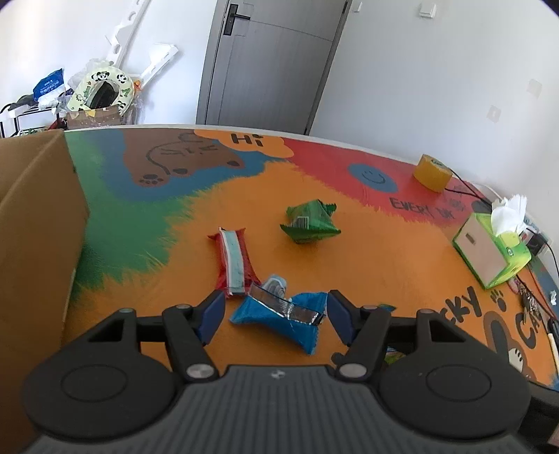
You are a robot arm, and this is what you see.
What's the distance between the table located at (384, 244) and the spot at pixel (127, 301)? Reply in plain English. They're about 26.2cm apart.
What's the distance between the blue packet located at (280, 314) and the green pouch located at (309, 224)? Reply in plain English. They're about 9.6cm apart.
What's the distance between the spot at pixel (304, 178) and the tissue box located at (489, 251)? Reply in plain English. They're about 27.5cm apart.
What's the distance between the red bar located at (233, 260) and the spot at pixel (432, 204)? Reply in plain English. They're about 38.6cm apart.
